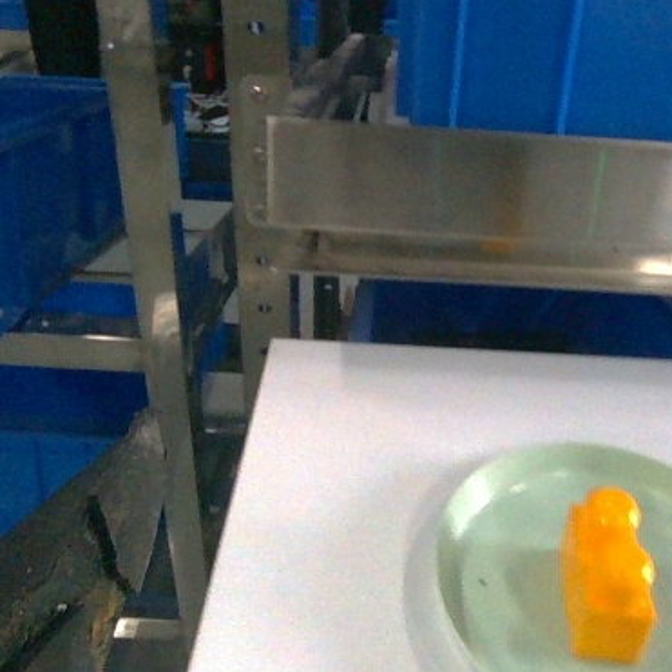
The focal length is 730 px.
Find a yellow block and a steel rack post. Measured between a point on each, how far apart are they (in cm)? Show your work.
Yellow block: pixel (607, 575), depth ≈ 32.0 cm
Steel rack post: pixel (144, 211), depth ≈ 59.0 cm
Difference across the image ≈ 35.2 cm
Depth difference = 59.0 - 32.0 = 27.0 cm
Distance = √(difference across the image² + depth difference²) = √(35.2² + 27.0²) = 44.4 cm
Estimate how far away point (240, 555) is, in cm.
38.0
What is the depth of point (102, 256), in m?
0.87
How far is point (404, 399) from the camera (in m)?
0.49
